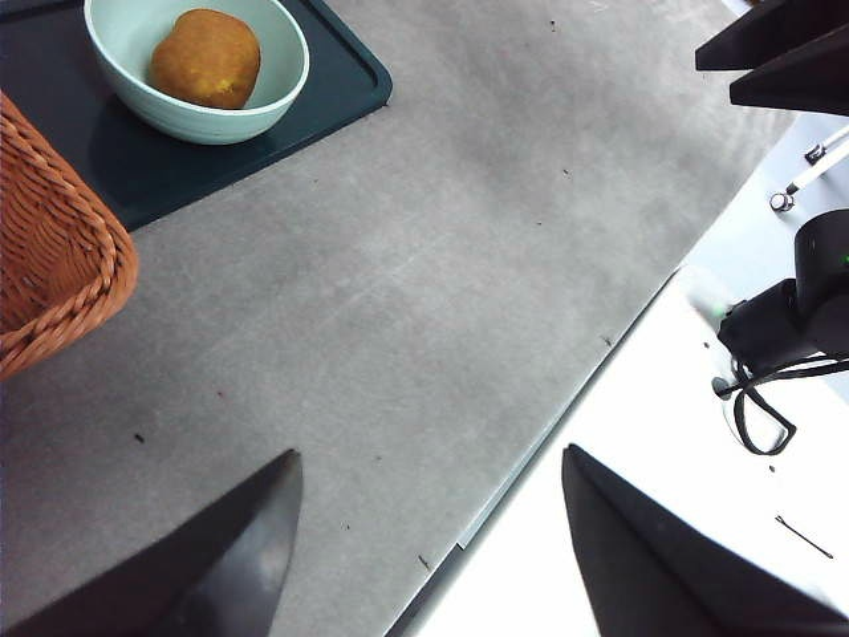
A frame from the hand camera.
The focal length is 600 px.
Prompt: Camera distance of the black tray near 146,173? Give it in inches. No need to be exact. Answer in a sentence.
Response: The camera depth at the black tray near 146,173 is 14 inches.

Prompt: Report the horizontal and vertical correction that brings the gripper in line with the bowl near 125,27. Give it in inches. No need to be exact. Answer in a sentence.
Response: To center the bowl near 125,27 on the tool axis, the gripper moves 7 inches left and 4 inches up.

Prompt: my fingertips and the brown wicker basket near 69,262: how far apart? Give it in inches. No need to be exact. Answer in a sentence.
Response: Distance from the claw tips to the brown wicker basket near 69,262 is estimated at 9 inches.

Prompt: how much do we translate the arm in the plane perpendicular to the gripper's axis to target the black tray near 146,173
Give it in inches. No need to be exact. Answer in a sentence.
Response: Depth aside, aligning with the black tray near 146,173 needs a move of 7 inches left and 1 inch up.

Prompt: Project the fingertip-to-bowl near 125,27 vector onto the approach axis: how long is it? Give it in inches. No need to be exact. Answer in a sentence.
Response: Ignoring sideways offset, the bowl near 125,27 is ahead of the fingertips along the tool axis by 11 inches.

